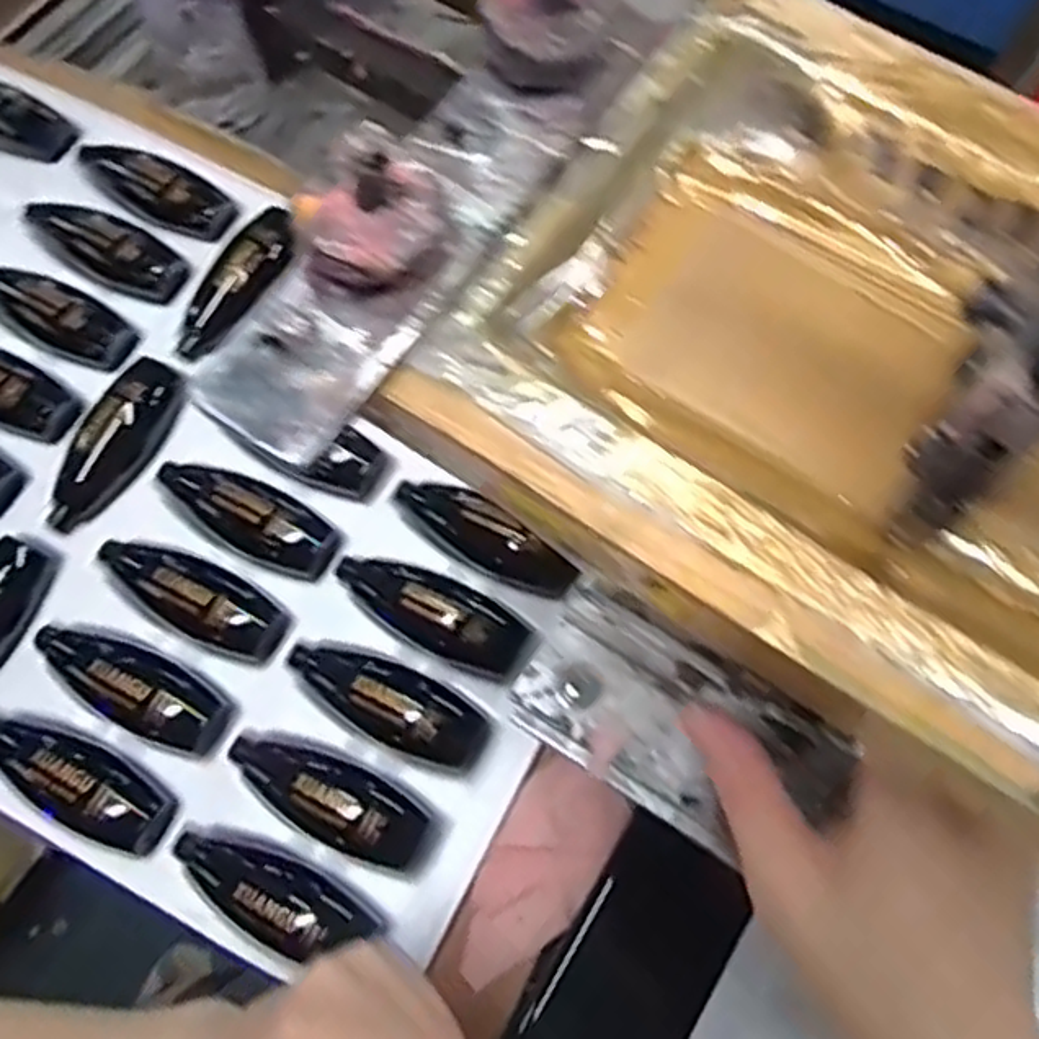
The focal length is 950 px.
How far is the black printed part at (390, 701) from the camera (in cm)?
45.9
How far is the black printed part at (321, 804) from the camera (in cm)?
44.2
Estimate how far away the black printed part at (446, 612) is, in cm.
47.4
